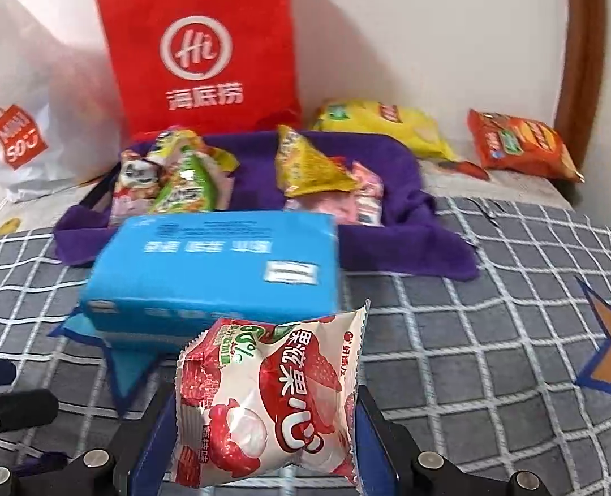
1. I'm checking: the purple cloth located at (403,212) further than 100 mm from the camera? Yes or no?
Yes
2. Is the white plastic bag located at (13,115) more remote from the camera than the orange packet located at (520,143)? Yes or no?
No
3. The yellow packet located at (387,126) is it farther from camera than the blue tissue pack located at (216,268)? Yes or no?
Yes
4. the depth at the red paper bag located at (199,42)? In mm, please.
345
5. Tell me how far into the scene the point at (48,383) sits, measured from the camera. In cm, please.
18.2
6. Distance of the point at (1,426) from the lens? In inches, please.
3.6
